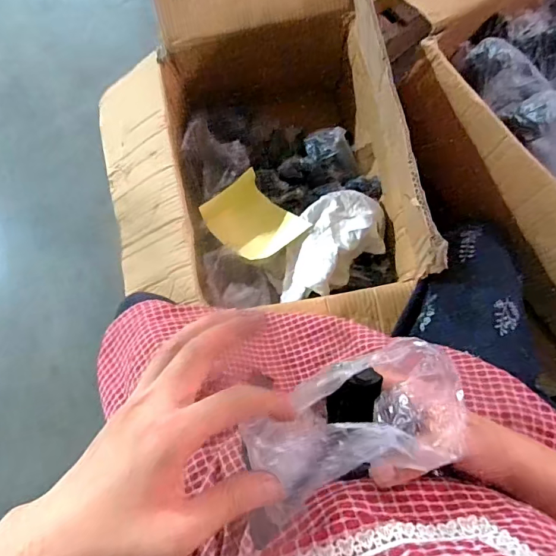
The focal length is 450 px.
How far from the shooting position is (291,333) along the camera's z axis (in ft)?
2.08

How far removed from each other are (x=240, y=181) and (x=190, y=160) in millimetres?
127

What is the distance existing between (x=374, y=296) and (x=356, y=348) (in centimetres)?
15.3

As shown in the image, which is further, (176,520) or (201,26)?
(201,26)

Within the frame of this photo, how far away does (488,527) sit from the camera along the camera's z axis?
270 mm

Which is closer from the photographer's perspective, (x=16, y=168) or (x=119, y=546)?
(x=119, y=546)

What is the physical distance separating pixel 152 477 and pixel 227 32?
0.80 metres

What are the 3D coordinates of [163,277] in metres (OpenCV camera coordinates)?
(-0.185, -0.001, 0.719)

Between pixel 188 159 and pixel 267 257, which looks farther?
pixel 188 159

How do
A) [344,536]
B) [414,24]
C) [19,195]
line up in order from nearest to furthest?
[344,536], [414,24], [19,195]

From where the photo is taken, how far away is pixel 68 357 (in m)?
1.11

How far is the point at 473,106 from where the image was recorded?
23.75 inches

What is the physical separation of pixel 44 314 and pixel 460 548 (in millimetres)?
1137

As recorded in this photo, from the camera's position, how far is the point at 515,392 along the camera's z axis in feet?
1.50

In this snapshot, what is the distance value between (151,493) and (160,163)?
62.0 centimetres

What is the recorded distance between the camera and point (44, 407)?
3.473ft

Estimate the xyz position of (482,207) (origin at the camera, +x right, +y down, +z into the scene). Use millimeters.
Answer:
(302, -104, 660)

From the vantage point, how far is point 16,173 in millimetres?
1222

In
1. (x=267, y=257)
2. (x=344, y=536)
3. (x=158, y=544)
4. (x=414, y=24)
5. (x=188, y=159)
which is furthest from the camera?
(x=188, y=159)

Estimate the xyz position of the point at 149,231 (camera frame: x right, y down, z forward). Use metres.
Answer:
(-0.214, -0.077, 0.748)

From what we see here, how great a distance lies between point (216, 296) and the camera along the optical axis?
2.601 ft

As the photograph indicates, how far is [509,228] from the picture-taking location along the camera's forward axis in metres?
0.64

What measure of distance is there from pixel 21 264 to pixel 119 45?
752mm
